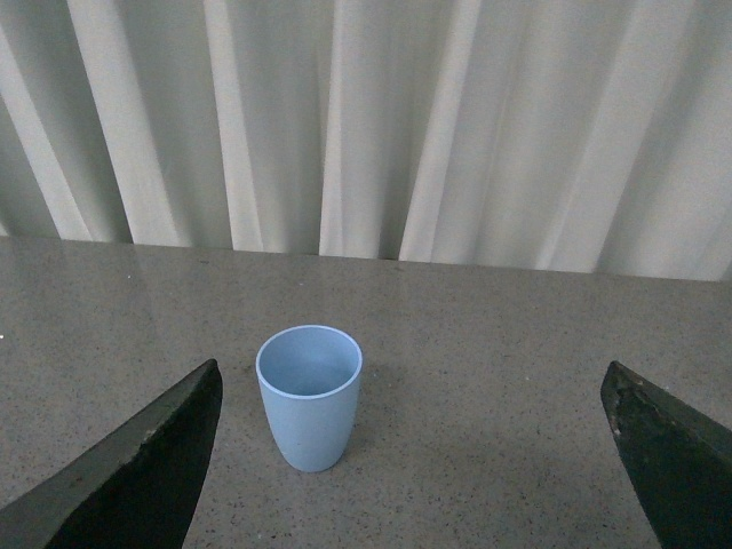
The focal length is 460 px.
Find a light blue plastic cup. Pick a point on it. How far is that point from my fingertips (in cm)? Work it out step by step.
Where the fingertips would meet: at (405, 377), depth ~ 10.2 cm
Light blue plastic cup: at (309, 365), depth ~ 39.0 cm
Ahead = object depth - fingertip depth = 39.0 - 10.2 = 28.8 cm
Right of the fingertips ~ -5.7 cm
Down from the fingertips ~ 5.1 cm
Distance = sqrt(ahead**2 + right**2 + down**2) = sqrt(28.8**2 + (-5.7)**2 + 5.1**2) = 29.8 cm
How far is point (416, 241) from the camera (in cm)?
65.4
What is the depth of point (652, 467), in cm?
8.3
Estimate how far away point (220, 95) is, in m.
0.557
